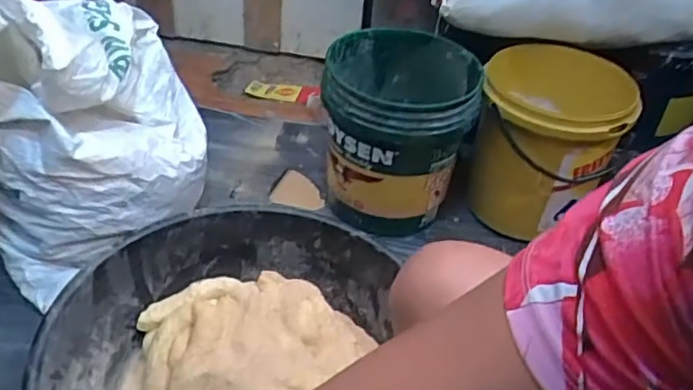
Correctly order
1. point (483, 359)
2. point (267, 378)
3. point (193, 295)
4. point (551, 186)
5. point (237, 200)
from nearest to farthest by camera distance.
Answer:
point (483, 359) < point (267, 378) < point (193, 295) < point (551, 186) < point (237, 200)

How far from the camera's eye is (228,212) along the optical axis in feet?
3.347

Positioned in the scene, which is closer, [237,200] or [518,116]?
[518,116]

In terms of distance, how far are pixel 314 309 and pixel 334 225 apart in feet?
0.484

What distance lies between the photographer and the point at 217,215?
1017mm

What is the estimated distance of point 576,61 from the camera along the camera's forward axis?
1225mm

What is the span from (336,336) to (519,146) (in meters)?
0.463

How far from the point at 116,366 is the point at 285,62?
101.2 cm

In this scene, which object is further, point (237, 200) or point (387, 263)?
point (237, 200)

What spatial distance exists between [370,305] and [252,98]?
76.1 cm

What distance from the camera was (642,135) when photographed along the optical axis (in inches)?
53.94

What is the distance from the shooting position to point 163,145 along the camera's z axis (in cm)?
105.7

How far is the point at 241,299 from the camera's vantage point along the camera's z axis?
1.005m

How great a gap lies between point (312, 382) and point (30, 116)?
56.1 cm

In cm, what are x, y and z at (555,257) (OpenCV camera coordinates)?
(9.4, 2.8, 27.6)

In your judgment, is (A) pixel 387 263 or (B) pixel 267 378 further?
(A) pixel 387 263

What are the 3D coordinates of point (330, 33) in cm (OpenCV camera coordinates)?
(-4.5, -44.9, 169.7)

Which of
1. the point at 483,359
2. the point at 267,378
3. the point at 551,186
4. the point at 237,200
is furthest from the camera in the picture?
the point at 237,200

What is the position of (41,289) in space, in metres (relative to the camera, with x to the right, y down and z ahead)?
(-0.507, 0.158, 1.018)

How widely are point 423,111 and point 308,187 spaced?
38.5cm

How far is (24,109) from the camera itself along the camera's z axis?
88.4cm

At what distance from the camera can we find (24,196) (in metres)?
0.960

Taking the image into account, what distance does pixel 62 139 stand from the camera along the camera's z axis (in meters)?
0.892
